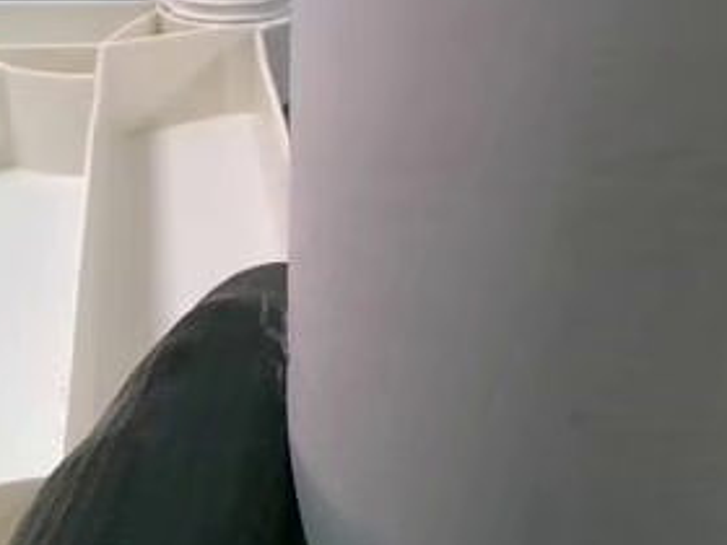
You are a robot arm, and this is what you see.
Along the camera's viewing axis, the surface at [299, 520] is 2.6 inches out.
The surface at [440, 362] sits 2.1 inches from the camera.
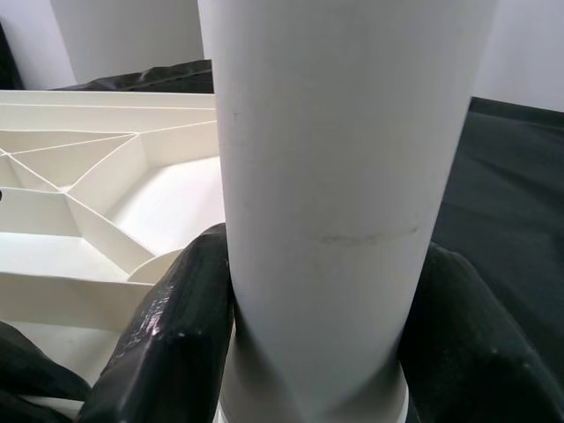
Along the camera's viewing axis, the surface at [89, 53] is 35.1 inches out.
The surface at [307, 394] sits 2.6 inches from the camera.
